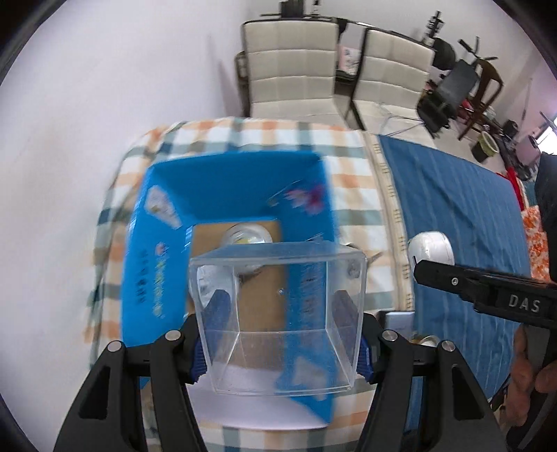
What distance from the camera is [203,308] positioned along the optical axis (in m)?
0.079

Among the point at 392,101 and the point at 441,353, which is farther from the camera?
the point at 392,101

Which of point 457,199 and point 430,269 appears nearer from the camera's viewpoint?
point 430,269

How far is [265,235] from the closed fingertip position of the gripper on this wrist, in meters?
0.145

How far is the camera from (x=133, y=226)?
22.1 centimetres

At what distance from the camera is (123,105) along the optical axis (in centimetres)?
27.0

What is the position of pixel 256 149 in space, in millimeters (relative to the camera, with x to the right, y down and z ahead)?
(-42, -165, 372)

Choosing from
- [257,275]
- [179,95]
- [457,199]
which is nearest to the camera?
[257,275]

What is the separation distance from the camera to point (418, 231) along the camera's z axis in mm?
329

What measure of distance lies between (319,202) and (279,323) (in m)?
0.173

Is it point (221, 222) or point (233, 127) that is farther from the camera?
point (233, 127)

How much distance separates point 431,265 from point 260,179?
223 mm

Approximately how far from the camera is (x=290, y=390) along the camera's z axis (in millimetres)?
79

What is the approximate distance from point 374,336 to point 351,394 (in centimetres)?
27.7

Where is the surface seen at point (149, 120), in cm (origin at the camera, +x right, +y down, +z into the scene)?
(-29.7, -27.2, 37.2)

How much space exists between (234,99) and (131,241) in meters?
1.102

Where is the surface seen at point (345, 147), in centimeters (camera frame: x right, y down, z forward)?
(13.1, -17.7, 37.7)

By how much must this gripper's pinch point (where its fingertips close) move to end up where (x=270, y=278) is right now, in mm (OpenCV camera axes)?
(-12, 23, 174)

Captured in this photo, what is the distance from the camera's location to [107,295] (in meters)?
0.269

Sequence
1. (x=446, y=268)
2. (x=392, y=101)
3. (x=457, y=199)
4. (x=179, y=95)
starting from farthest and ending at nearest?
(x=392, y=101) > (x=179, y=95) > (x=457, y=199) > (x=446, y=268)

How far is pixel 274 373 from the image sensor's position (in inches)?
3.65

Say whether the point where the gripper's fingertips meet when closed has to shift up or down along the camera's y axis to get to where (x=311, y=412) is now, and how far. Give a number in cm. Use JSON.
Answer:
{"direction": "down", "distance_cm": 16.9}

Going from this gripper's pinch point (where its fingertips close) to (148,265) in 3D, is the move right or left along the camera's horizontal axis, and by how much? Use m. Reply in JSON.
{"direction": "left", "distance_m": 0.169}

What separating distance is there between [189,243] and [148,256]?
8.2cm

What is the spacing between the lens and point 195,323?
87mm

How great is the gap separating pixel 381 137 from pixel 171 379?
1.638 ft

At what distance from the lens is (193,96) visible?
1.793 ft
